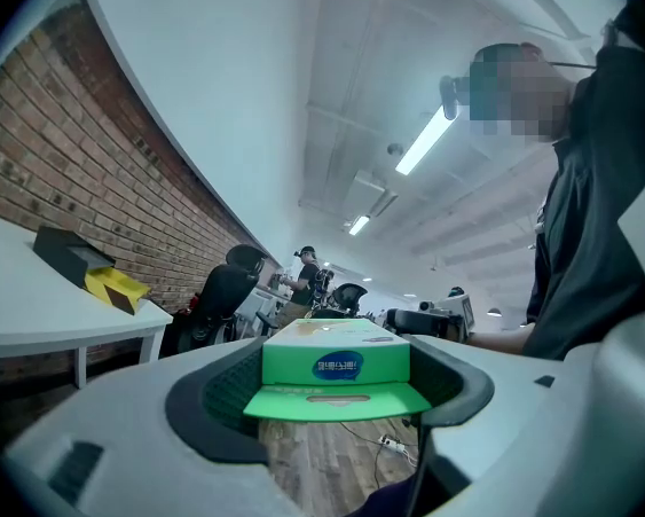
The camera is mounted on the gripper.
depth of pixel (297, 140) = 217.2 cm.
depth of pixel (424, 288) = 492.6 cm.
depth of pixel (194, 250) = 134.5 cm.
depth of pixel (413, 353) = 8.9 cm.
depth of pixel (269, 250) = 320.4 cm.
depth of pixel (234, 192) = 139.3 cm.
